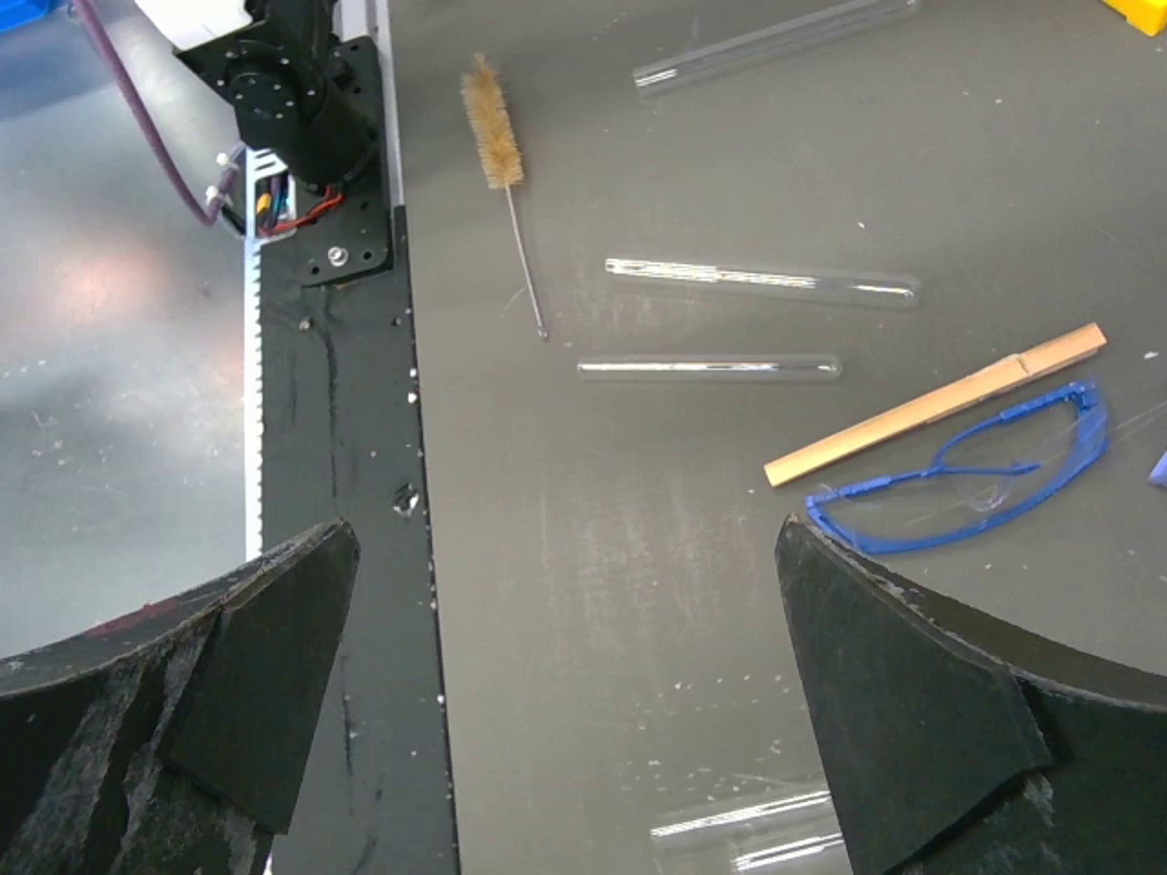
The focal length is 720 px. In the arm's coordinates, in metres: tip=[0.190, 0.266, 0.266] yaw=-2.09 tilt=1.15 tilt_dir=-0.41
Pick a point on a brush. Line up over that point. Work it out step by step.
Brush: pixel (495, 123)
Spot straight below the gripper: (677, 602)
Error right in the image ~ -0.109 m
Error up in the image ~ 0.313 m
Image right, in the arm's axes = (cos(yaw), sin(yaw)) = (cos(-2.09), sin(-2.09)) = (-0.496, -0.868)
Image up, in the arm's axes = (-sin(yaw), cos(yaw)) = (0.868, -0.496)
Move = error right * image right + error up * image up = -0.109 * (-0.496, -0.868) + 0.313 * (0.868, -0.496) = (0.326, -0.061) m
Target = tip + move = (0.190, 0.266) + (0.326, -0.061) = (0.516, 0.205) m
Distance to move = sqrt(0.326**2 + (-0.061)**2) = 0.332 m
Lined up before moving (within 0.02 m)? 0.332 >= 0.02, so no
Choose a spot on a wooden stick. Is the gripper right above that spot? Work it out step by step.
Wooden stick: pixel (936, 403)
Spot straight below the gripper: (677, 602)
Error right in the image ~ 0.138 m
Error up in the image ~ 0.097 m
Image right, in the arm's axes = (cos(yaw), sin(yaw)) = (cos(-2.09), sin(-2.09)) = (-0.496, -0.868)
Image up, in the arm's axes = (-sin(yaw), cos(yaw)) = (0.868, -0.496)
Move = error right * image right + error up * image up = 0.138 * (-0.496, -0.868) + 0.097 * (0.868, -0.496) = (0.016, -0.168) m
Target = tip + move = (0.190, 0.266) + (0.016, -0.168) = (0.206, 0.098) m
Distance to move = sqrt(0.016**2 + (-0.168)**2) = 0.169 m
Lined up (within 0.02 m)? 0.169 >= 0.02, so no
